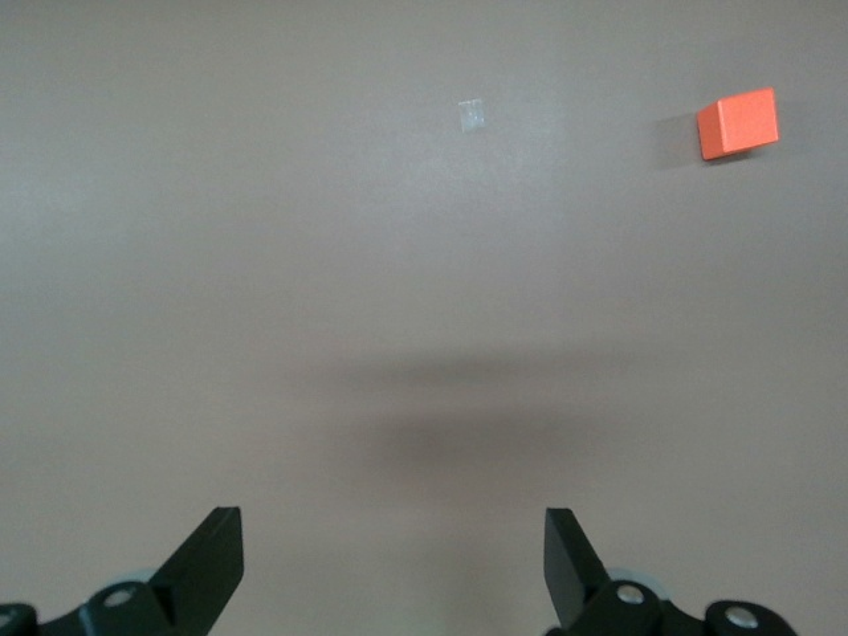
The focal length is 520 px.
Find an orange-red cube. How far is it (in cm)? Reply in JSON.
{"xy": [737, 125], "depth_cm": 47.6}
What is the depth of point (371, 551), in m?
0.628
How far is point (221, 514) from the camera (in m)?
0.144
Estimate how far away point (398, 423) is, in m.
0.600
